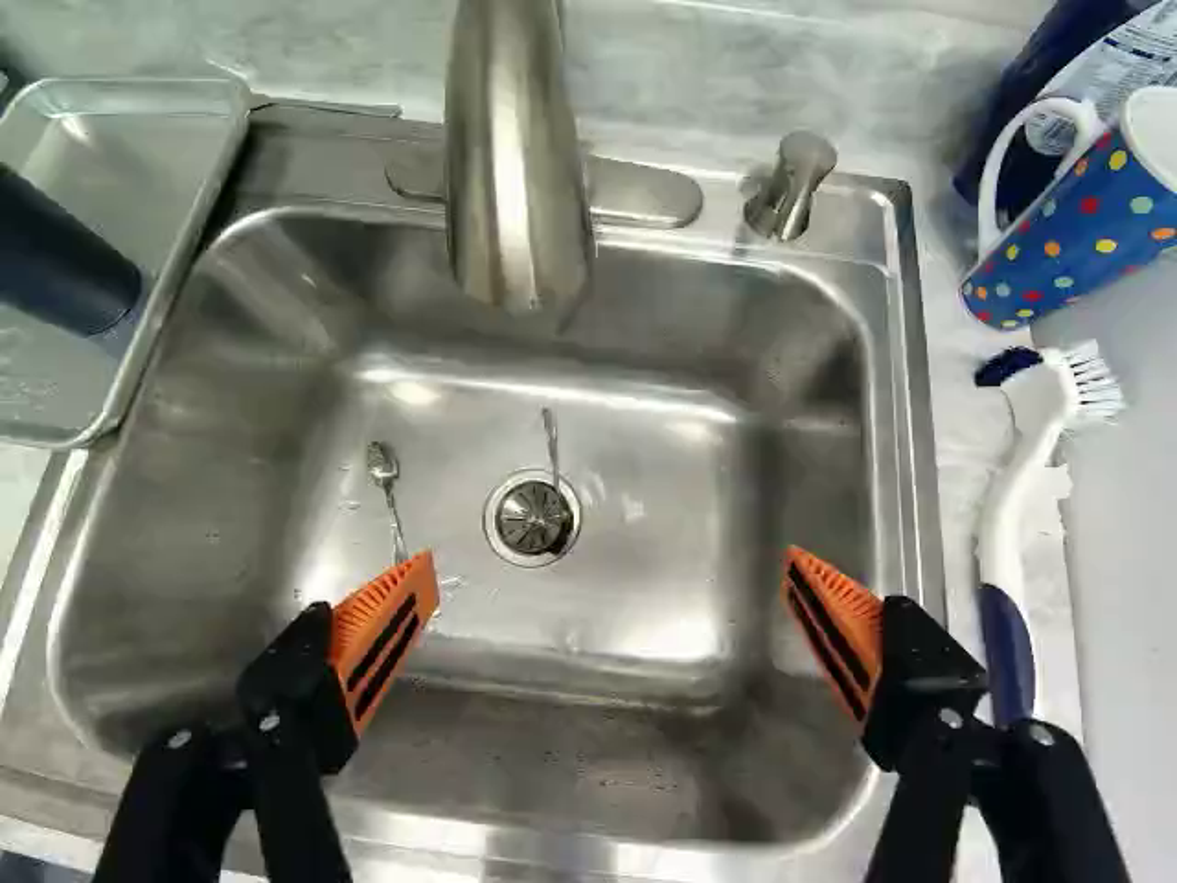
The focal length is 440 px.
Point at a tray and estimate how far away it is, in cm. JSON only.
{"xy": [133, 155], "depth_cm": 36.6}
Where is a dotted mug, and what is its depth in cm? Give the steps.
Position in the image: (1100, 221)
Edges: (1068, 100), (1068, 302)
Size in the image = 302 - 100 = 202 px
Real size ≈ 12.1 cm
Distance = focal length × real size / size in the image = 440 × 12.1 / 202 = 26.4 cm
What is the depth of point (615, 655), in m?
0.44
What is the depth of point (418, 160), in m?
0.36
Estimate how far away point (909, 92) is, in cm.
33.3
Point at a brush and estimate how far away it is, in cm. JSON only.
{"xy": [1060, 390], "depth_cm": 28.6}
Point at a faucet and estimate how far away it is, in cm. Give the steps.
Position in the image: (517, 203)
Edges: (445, 159), (579, 152)
Size in the image = √((579 - 445)² + (159 - 152)²) = 134 px
Real size ≈ 4.4 cm
Distance = focal length × real size / size in the image = 440 × 4.4 / 134 = 14.4 cm
